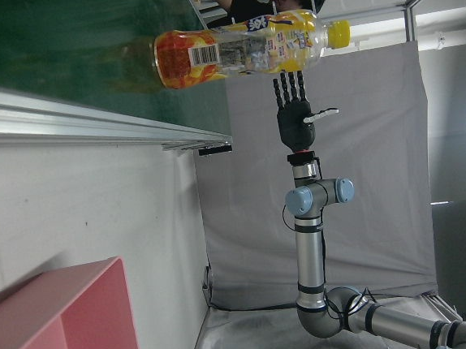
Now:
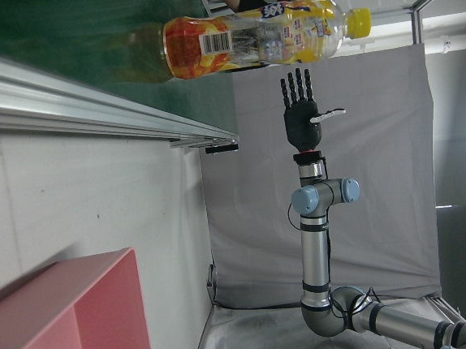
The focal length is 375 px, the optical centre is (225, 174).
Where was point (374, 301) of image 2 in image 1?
[370, 301]
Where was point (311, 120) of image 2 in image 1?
[304, 120]
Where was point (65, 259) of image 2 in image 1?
[51, 269]
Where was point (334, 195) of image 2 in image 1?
[328, 195]
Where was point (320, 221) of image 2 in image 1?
[314, 222]
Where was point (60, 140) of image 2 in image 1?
[44, 148]
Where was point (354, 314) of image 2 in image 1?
[350, 315]
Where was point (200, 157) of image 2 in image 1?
[195, 159]
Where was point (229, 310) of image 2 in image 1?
[225, 312]
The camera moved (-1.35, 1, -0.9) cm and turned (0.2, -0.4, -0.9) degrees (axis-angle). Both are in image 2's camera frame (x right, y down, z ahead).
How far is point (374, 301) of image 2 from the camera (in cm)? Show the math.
Same point in image 1: (370, 301)
Lens distortion: small
Without the rotation = (370, 301) rotated by (-0.2, 0.4, 0.9) degrees = (371, 305)
Parallax in y = 305 - 301 = 4 px, too small to triangulate
Depth by eye ≈ 116.7 cm
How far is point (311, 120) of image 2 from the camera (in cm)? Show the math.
Same point in image 1: (304, 120)
Lens distortion: small
Without the rotation = (304, 120) rotated by (-0.2, 0.4, 0.9) degrees = (308, 123)
Parallax in x = 308 - 311 = -3 px, too small to triangulate
Depth by eye ≈ 114.6 cm
